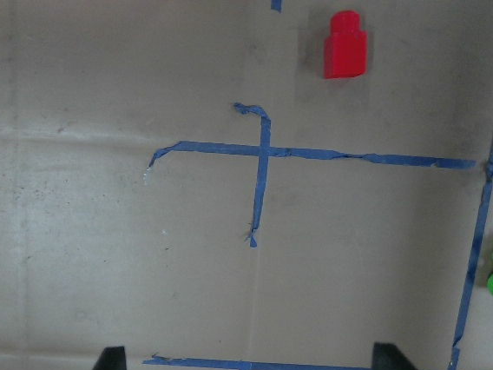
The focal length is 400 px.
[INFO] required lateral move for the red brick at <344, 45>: right
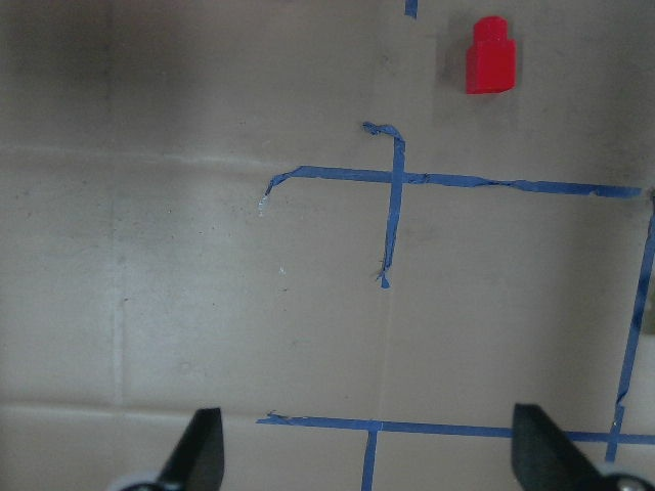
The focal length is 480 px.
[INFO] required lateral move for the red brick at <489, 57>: right
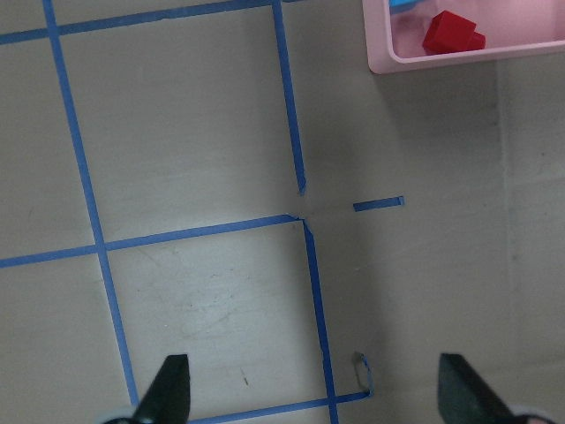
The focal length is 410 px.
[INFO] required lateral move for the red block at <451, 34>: right
